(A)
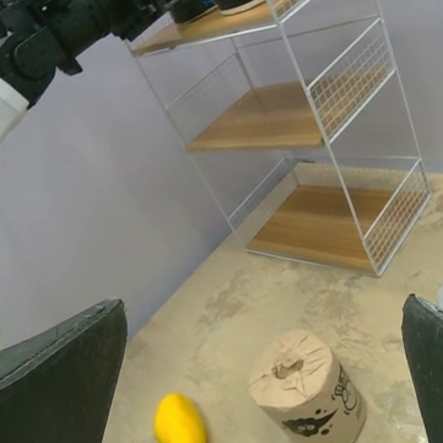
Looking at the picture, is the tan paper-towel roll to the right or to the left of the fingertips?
right
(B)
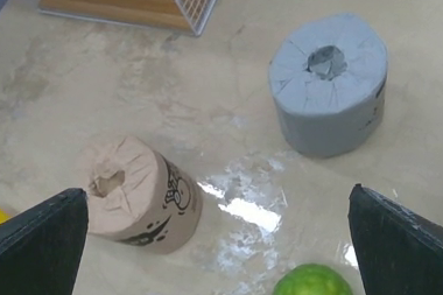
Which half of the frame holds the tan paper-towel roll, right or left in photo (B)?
left
